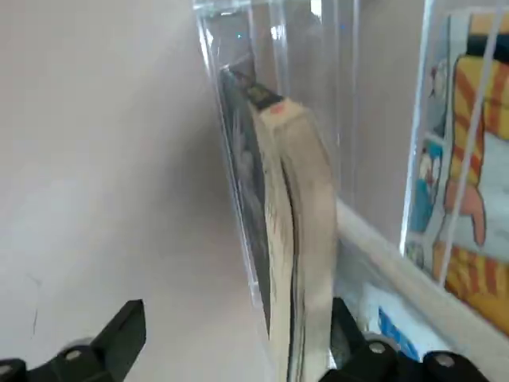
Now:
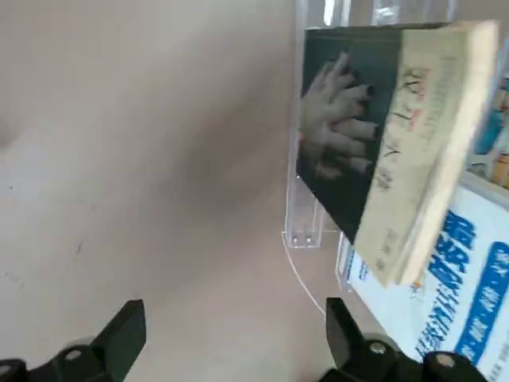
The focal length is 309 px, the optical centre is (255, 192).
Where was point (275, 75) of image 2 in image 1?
[195, 123]
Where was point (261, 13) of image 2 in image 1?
[162, 61]
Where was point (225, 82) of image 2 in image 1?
[141, 139]
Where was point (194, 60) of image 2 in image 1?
[101, 120]
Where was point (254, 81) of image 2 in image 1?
[173, 133]
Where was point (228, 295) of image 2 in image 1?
[201, 350]
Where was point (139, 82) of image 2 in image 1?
[48, 151]
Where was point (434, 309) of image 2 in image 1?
out of view
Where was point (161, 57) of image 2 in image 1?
[64, 123]
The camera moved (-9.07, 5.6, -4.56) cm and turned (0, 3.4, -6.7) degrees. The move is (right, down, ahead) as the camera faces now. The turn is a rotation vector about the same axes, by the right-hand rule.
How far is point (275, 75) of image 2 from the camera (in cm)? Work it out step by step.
Same point in image 1: (195, 123)
Lens distortion: small
With the camera's turn undone = (195, 123) rotated by (0, -3.4, 6.7) degrees = (184, 114)
Disparity in x = 184 - 275 = -91 px
Pixels from centre = 184 - 255 = -71 px
Depth = (focal length × move right - pixels from centre × move ahead) / disparity = (309 × (-9.07) - (-71) × (-4.56)) / (-91) = (-2802.63 - 323.76) / (-91) = -3126.39 / (-91) = 34.4 cm
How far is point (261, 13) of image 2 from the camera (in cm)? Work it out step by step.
Same point in image 1: (162, 61)
Lens distortion: small
With the camera's turn undone = (162, 61) rotated by (0, -3.4, 6.7) degrees = (158, 47)
Disparity in x = 158 - 261 = -103 px
Pixels from centre = 158 - 255 = -97 px
Depth = (focal length × move right - pixels from centre × move ahead) / disparity = (309 × (-9.07) - (-97) × (-4.56)) / (-103) = (-2802.63 - 442.32) / (-103) = -3244.95 / (-103) = 31.5 cm
